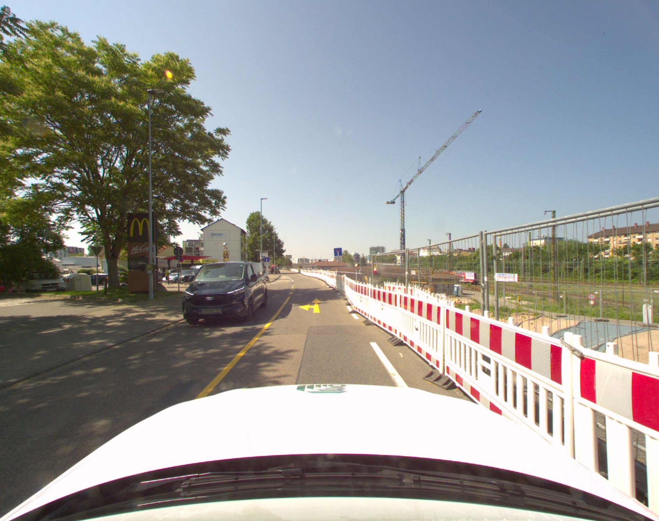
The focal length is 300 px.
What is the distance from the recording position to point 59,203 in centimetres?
1642

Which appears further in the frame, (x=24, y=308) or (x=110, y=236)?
(x=110, y=236)

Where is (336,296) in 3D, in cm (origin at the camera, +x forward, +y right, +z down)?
(1627, 36, 193)

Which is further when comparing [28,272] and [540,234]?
[28,272]

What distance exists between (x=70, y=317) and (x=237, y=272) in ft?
18.0

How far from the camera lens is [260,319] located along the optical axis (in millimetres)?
9720

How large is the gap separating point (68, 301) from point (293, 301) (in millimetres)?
10916

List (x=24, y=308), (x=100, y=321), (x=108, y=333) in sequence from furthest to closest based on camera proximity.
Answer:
1. (x=24, y=308)
2. (x=100, y=321)
3. (x=108, y=333)

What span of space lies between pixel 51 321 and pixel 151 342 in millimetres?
4840

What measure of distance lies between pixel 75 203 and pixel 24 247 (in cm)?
683

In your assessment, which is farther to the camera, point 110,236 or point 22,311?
point 110,236

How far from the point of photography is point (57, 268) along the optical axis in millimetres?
20467

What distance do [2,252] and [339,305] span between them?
20923 millimetres

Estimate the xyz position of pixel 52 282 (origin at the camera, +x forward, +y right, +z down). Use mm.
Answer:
(19398, -18431, 1480)

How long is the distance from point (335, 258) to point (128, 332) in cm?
1611

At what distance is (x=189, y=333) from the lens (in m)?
7.77

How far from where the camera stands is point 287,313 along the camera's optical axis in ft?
35.4

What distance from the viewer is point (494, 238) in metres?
3.90

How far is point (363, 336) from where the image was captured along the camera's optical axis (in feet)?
22.7

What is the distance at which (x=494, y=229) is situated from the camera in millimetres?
3739

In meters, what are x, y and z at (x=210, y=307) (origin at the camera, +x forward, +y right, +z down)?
(8.81, -3.54, 1.37)

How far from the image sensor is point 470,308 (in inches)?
1288

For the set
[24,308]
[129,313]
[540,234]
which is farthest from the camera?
[24,308]
